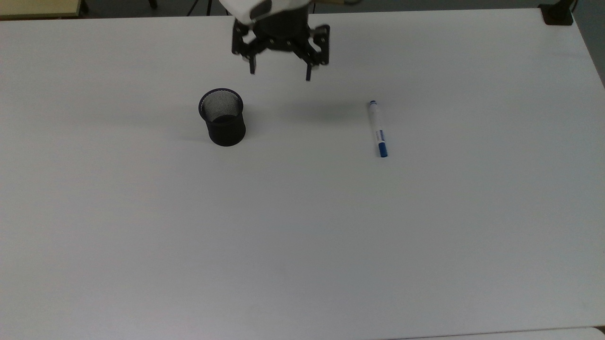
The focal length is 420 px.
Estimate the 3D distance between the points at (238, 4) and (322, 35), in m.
0.15
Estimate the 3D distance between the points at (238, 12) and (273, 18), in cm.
7.0
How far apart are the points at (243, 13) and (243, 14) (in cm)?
0.2
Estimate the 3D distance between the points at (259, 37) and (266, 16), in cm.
6.7
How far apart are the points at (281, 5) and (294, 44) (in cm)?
9.8
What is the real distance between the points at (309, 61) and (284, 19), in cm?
10.9
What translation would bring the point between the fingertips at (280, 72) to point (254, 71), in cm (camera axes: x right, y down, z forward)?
-4.3, 0.0, -1.2
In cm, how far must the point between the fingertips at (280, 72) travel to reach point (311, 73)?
5.5
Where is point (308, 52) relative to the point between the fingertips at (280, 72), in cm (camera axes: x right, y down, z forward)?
4.7, -2.4, -3.9
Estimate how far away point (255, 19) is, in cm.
58.1
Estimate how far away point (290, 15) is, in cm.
54.9
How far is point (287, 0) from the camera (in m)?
0.52
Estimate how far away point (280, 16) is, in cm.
54.9
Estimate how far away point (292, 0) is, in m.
0.52
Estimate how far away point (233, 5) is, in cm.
49.6
